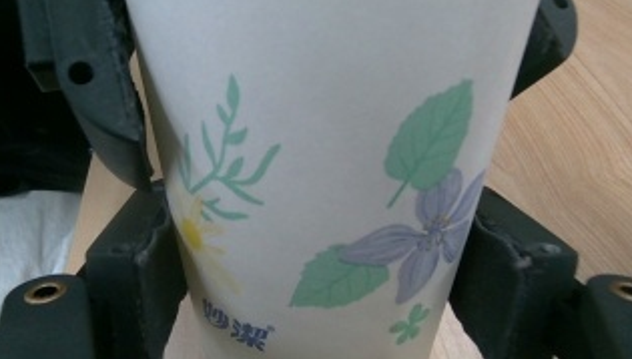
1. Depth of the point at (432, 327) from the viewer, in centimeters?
The camera is 8.6 centimeters from the point at (432, 327).
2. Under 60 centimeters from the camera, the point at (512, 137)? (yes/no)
Yes.
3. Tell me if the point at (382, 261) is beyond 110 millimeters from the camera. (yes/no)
No.
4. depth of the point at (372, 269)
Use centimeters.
Roughly 6.8 centimeters.
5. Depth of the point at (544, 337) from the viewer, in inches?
Somewhere near 3.0 inches.
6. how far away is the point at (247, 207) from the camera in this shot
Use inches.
I'd say 2.4 inches.
